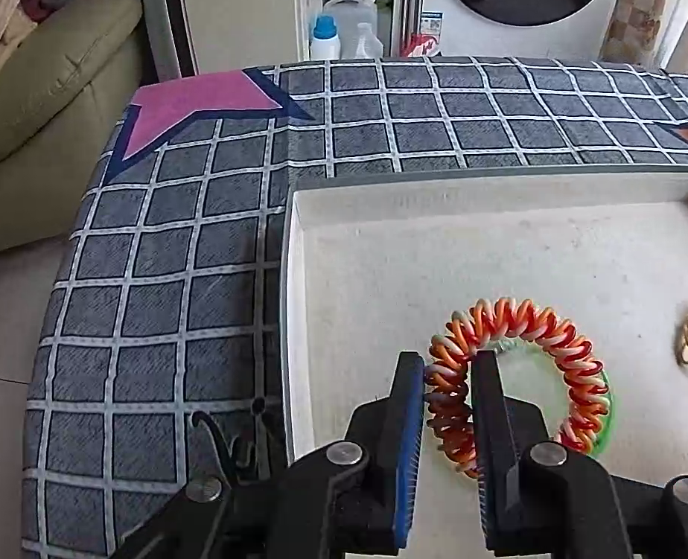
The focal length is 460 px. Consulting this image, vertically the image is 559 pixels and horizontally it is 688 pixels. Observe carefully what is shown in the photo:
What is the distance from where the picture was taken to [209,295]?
244 millimetres

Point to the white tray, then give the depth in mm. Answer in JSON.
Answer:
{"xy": [482, 238], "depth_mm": 247}

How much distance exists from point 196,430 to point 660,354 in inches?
9.26

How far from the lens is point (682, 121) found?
12.13 inches

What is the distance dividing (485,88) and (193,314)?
278 mm

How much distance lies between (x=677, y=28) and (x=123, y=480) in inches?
66.15

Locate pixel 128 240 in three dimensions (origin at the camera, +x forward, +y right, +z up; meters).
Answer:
(0.273, -0.141, 0.022)

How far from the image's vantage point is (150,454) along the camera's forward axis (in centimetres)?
19.8

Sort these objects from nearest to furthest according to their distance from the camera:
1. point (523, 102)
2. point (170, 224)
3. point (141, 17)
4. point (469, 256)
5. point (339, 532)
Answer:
point (339, 532)
point (469, 256)
point (170, 224)
point (523, 102)
point (141, 17)

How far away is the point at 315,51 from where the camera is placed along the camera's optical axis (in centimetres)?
107.0

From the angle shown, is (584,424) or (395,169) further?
(395,169)

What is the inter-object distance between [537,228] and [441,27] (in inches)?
43.10

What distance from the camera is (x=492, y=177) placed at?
0.780 ft

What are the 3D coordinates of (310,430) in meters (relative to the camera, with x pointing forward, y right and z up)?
(0.193, -0.017, -0.065)

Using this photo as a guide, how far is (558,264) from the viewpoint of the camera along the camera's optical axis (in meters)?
0.23

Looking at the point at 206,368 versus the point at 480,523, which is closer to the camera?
the point at 480,523

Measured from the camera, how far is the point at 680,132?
0.30 meters

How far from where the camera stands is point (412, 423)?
90mm
